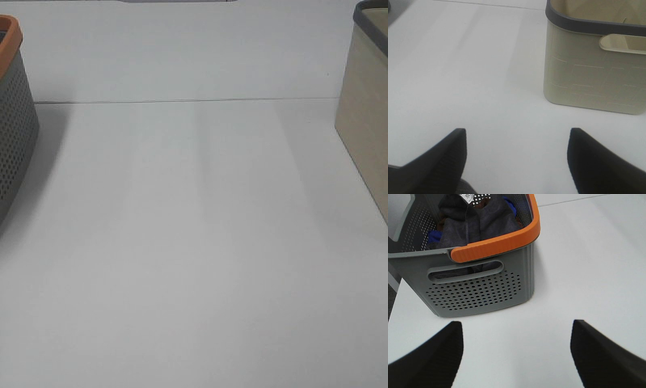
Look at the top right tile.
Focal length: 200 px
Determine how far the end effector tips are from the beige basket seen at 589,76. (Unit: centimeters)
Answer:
Approximately 26.0 centimeters.
